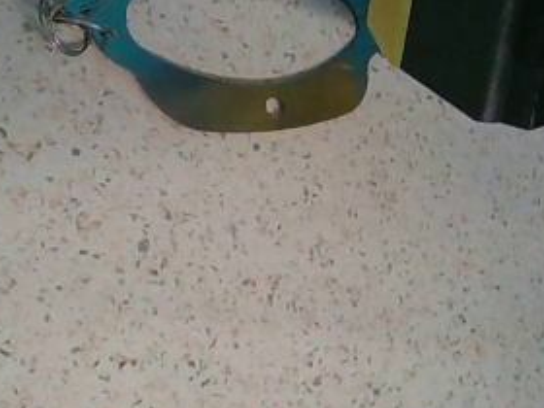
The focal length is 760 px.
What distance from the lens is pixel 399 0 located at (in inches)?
10.28

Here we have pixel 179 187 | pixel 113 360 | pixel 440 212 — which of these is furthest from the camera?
pixel 440 212

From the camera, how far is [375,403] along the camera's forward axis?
0.305 metres

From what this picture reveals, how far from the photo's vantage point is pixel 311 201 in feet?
0.994

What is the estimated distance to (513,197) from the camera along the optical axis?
37.7 centimetres

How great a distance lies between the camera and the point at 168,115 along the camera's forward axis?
0.269 metres

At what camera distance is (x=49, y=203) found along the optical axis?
9.35 inches

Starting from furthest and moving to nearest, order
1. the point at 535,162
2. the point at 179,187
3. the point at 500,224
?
the point at 535,162
the point at 500,224
the point at 179,187

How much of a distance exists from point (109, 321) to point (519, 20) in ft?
0.519

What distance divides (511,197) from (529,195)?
0.013m

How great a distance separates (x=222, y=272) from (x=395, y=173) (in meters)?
0.100

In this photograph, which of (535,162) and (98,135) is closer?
(98,135)

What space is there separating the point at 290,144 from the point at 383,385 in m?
0.100

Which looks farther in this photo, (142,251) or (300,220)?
(300,220)

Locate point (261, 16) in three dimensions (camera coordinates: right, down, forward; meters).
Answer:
(-0.005, -0.076, 0.304)

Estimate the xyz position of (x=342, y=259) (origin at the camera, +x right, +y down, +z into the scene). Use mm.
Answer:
(27, 21, 307)

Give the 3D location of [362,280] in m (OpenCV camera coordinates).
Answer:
(0.035, 0.030, 0.312)

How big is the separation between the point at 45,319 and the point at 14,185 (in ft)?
0.142

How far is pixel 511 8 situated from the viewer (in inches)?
9.35

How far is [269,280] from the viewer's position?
0.284 metres

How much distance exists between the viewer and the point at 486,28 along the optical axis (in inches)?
9.57

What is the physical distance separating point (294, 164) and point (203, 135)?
42 millimetres

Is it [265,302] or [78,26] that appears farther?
[265,302]
